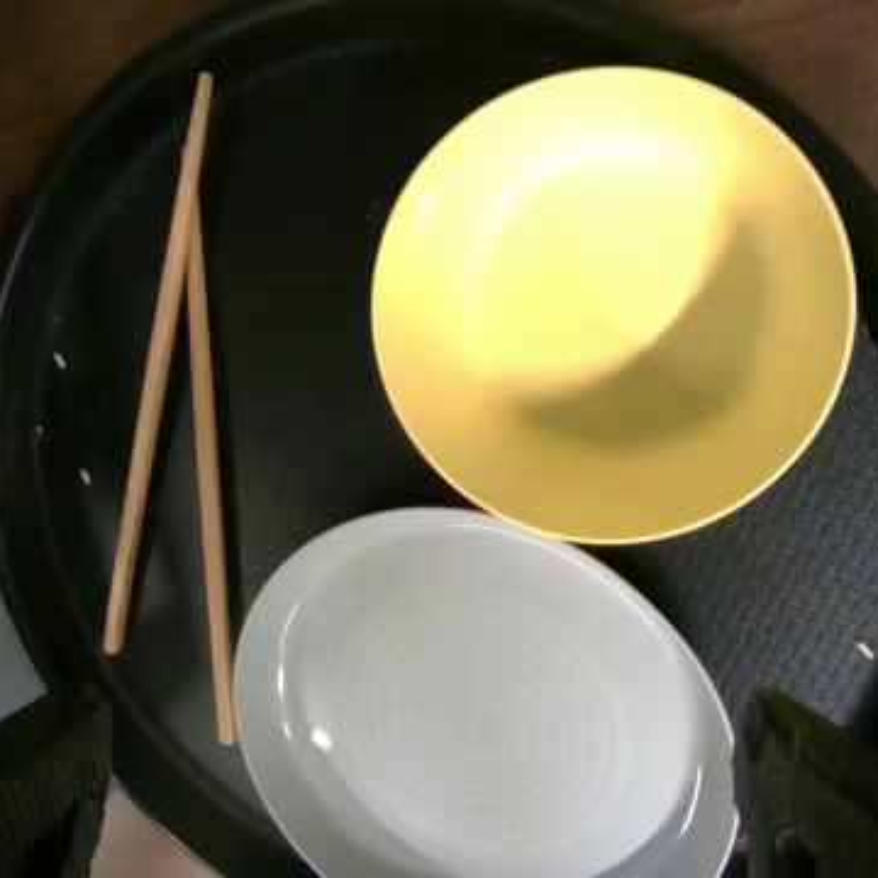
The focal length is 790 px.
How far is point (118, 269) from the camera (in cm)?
29.9
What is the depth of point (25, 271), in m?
0.300
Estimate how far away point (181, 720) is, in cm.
34.6
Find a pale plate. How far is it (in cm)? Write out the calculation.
Pixel: (486, 735)
Opposite edges: (235, 693), (715, 693)
Span in the image = 715 - 235 = 480 px
Real span ≈ 17.9 cm
Distance from the camera = focal length * real span / span in the image = 790 * 17.9 / 480 = 29.5 cm
